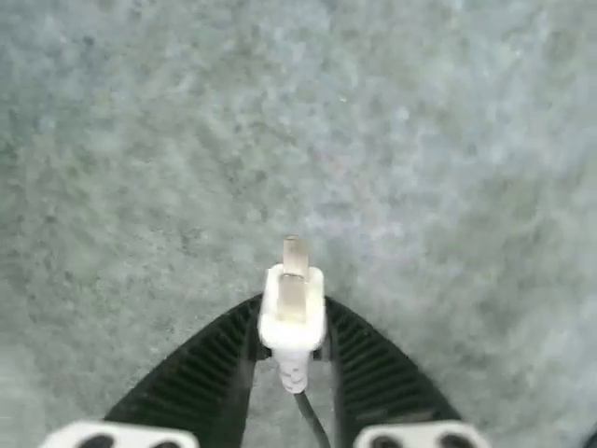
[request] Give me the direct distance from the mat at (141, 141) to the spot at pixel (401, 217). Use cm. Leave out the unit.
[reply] 8.2
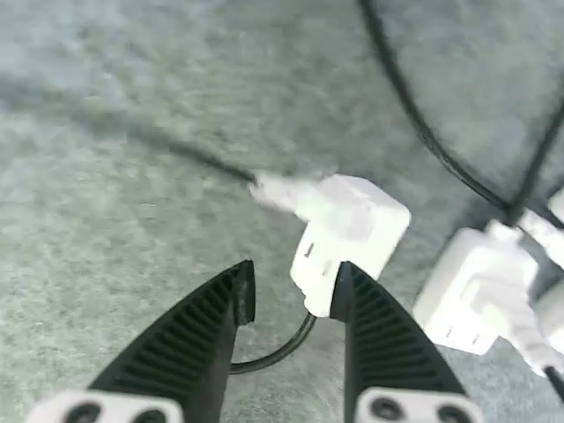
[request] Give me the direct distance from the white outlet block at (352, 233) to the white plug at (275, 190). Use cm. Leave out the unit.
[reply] 3.9
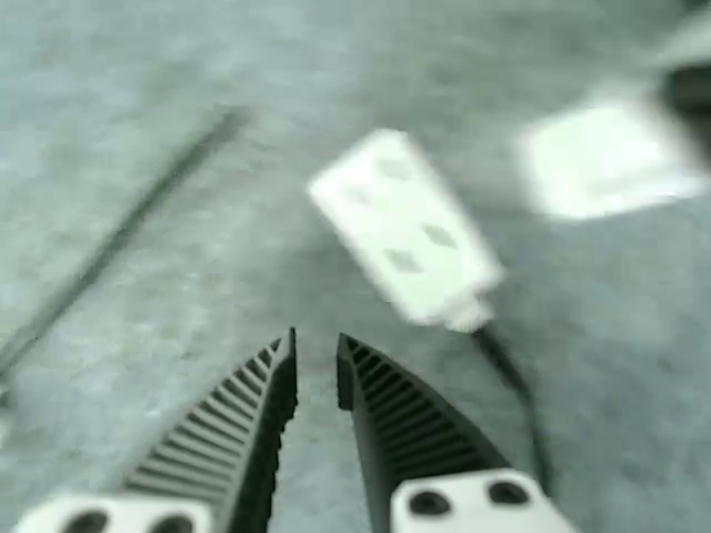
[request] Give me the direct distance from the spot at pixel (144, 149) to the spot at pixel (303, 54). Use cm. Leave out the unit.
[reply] 6.4
